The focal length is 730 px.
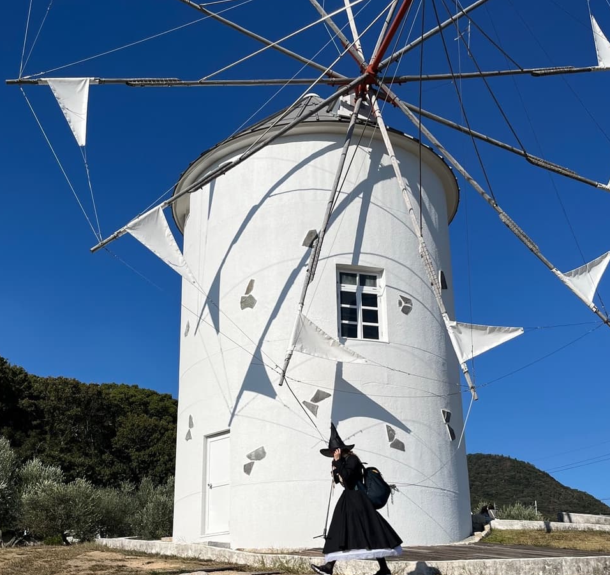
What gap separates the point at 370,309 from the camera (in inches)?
556

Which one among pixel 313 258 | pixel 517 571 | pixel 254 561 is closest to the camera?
pixel 517 571

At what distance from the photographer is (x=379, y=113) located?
14.3 meters

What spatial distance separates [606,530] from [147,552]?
9650 mm

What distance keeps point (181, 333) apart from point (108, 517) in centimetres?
602

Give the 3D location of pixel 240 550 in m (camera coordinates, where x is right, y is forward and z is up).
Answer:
(-1.11, 12.56, -4.50)

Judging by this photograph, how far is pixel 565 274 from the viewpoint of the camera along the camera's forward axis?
1367cm

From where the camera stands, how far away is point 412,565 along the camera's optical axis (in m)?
9.29

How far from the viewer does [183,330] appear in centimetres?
1591

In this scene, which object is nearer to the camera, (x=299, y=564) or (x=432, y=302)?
(x=299, y=564)

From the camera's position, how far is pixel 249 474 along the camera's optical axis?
42.5 ft

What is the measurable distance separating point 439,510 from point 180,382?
5904 mm

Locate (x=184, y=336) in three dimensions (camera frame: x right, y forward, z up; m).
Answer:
(-2.58, 15.74, -1.04)

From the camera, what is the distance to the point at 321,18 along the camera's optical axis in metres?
13.2

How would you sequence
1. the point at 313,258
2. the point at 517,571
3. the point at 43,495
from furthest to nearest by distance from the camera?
the point at 43,495, the point at 313,258, the point at 517,571

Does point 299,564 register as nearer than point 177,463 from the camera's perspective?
Yes

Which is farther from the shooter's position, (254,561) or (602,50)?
(602,50)

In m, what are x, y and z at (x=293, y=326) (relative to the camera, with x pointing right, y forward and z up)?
(-0.19, 12.28, -0.65)

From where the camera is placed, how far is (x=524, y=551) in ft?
36.3

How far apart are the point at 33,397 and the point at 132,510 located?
13964 mm

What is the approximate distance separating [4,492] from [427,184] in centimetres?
1184

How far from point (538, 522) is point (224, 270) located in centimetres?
791

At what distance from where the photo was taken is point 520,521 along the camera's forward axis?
47.4 feet
